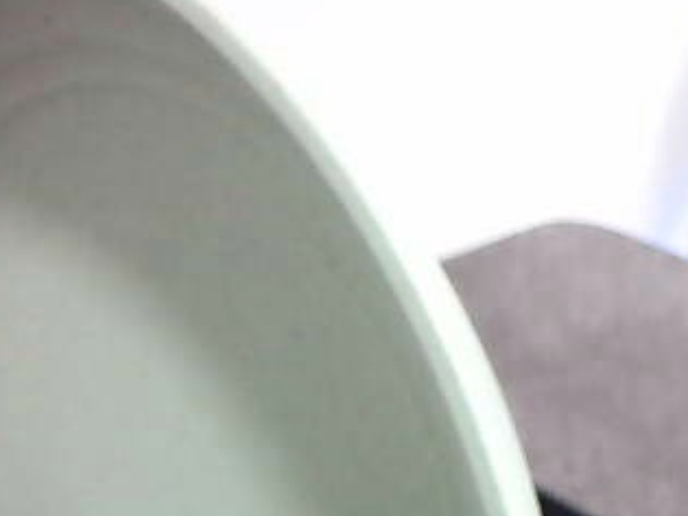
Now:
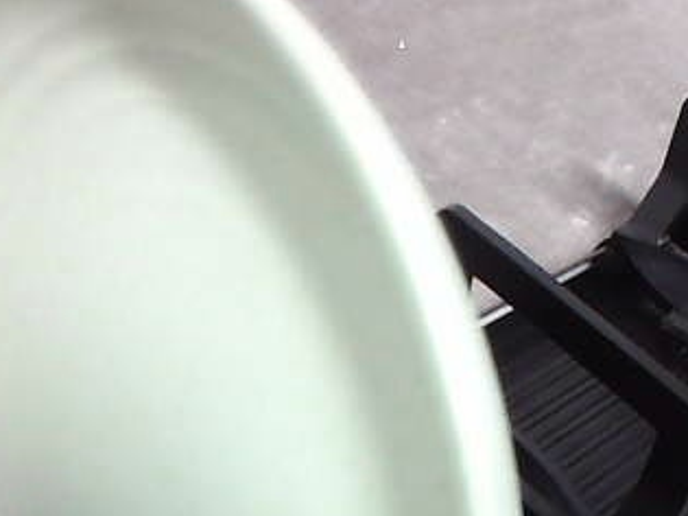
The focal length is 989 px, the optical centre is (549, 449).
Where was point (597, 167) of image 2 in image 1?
out of view
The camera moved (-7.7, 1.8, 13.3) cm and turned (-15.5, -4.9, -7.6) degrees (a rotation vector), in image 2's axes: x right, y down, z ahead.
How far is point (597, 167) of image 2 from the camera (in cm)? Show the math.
Same point in image 1: out of view, so can't triangulate
Depth by eye ≈ 44.4 cm
